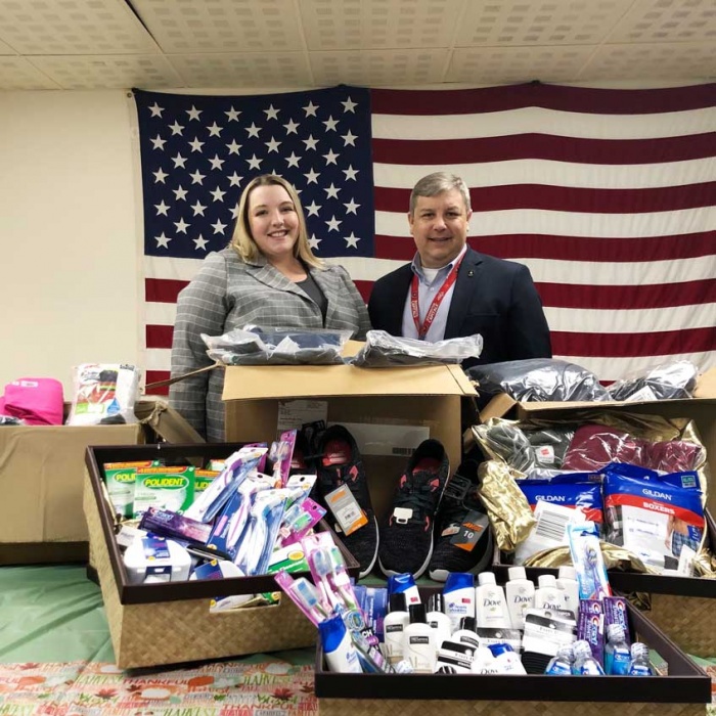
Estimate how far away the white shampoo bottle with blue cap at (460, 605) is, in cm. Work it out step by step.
Edges: (457, 572), (458, 629)
Real span ≈ 8.3 cm
Span in the image = √((458 − 457)² + (629 − 572)²) = 57 px
Focal length ≈ 610 px
Distance from the camera = focal length × real span / span in the image = 610 × 8.3 / 57 = 88.8 cm
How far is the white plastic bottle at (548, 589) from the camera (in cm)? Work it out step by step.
Edges: (549, 574), (549, 609)
Real span ≈ 5.0 cm
Span in the image = 609 − 574 = 35 px
Distance from the camera = focal length × real span / span in the image = 610 × 5.0 / 35 = 87.1 cm
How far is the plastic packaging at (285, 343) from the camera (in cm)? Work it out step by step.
Edges: (201, 337), (350, 337)
Real span ≈ 32.9 cm
Span in the image = 350 − 201 = 149 px
Distance from the camera = focal length × real span / span in the image = 610 × 32.9 / 149 = 134.7 cm
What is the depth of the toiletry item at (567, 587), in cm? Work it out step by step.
Edges: (570, 565), (574, 615)
Real span ≈ 7.3 cm
Span in the image = √((574 − 570)² + (615 − 565)²) = 50 px
Distance from the camera = focal length × real span / span in the image = 610 × 7.3 / 50 = 89.1 cm
